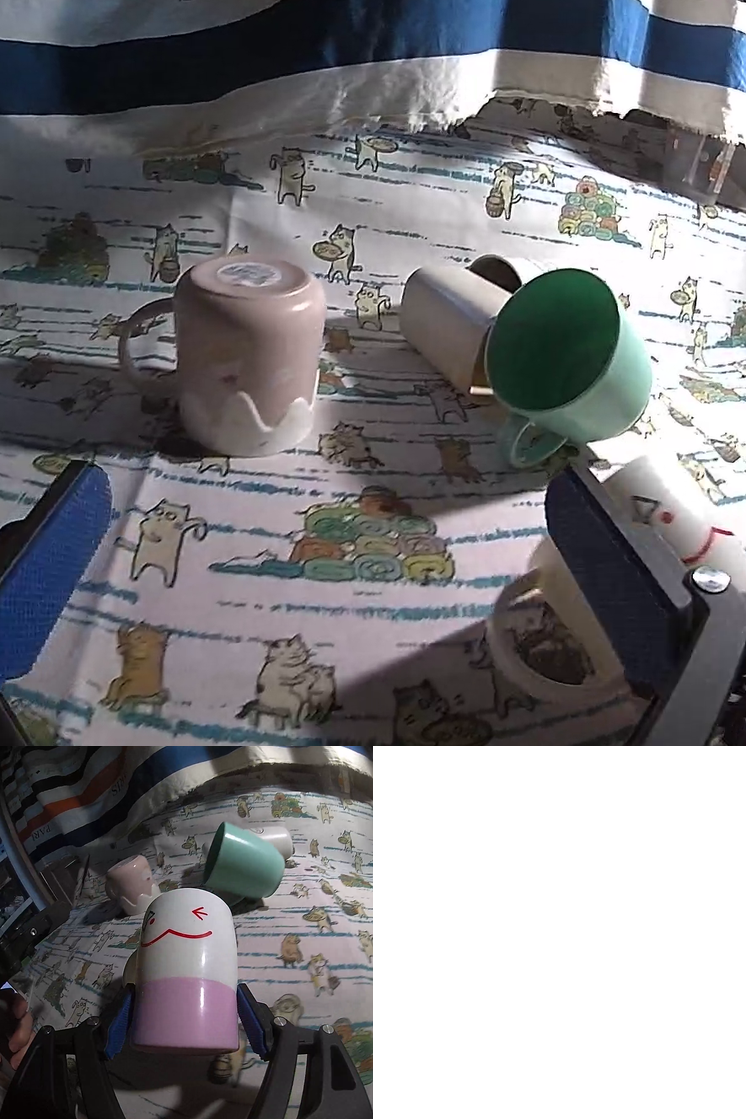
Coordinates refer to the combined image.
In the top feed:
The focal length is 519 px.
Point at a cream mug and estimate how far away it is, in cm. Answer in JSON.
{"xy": [450, 314], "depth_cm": 35.3}
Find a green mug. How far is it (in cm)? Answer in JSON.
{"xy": [568, 364], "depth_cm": 30.2}
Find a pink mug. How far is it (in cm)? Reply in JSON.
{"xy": [248, 355], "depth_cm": 25.0}
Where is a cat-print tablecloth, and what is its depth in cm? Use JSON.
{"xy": [244, 596], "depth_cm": 19.4}
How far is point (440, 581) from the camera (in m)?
0.208
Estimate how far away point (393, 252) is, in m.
0.467
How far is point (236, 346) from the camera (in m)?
0.248
